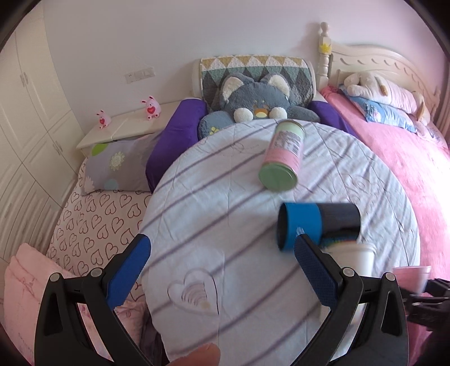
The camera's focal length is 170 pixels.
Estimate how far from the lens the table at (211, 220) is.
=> 0.257m
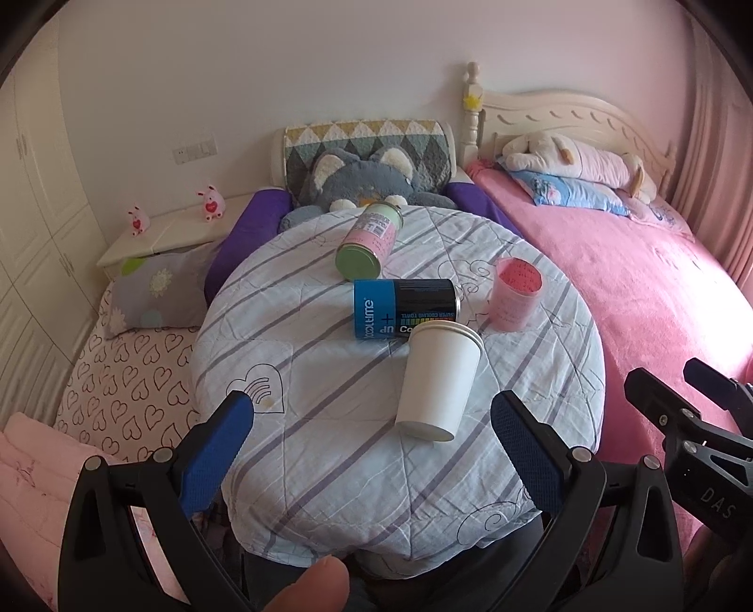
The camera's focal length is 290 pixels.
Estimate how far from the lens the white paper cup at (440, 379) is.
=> 0.233m
